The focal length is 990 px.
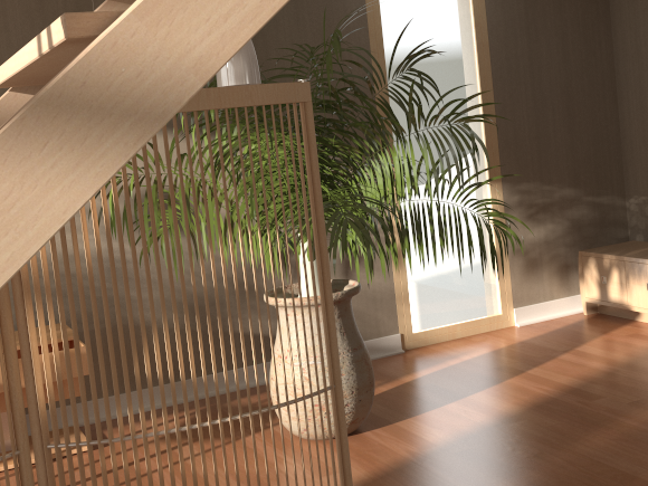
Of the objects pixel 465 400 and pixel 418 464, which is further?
pixel 465 400

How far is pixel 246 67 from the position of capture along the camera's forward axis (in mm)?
3130

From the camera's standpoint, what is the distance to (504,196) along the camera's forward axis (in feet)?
22.1

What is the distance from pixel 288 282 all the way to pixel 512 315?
1.68m

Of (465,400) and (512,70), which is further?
(512,70)

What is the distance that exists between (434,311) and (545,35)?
82.0 inches

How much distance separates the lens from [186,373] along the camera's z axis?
593 cm

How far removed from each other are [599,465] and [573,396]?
1.00m

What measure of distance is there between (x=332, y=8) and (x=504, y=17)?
4.21 ft

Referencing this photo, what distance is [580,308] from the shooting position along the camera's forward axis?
7028 mm

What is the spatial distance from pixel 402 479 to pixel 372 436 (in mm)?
631

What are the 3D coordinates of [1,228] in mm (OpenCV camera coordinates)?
(-348, -17, 1107)

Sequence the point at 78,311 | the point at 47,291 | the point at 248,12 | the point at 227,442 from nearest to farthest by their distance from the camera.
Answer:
the point at 248,12 → the point at 47,291 → the point at 227,442 → the point at 78,311

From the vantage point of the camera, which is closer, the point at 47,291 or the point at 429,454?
the point at 47,291

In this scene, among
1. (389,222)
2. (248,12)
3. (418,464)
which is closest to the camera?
(248,12)

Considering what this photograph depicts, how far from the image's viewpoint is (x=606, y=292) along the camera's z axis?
6642 mm

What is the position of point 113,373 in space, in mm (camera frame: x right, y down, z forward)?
(-475, 295, 2316)

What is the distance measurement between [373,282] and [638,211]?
2128mm

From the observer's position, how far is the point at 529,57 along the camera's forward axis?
265 inches

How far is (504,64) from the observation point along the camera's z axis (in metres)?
6.66

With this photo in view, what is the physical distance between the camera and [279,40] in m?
6.01

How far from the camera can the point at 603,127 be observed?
277 inches

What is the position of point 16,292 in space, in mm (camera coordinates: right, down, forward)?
(-691, 109, 2310)
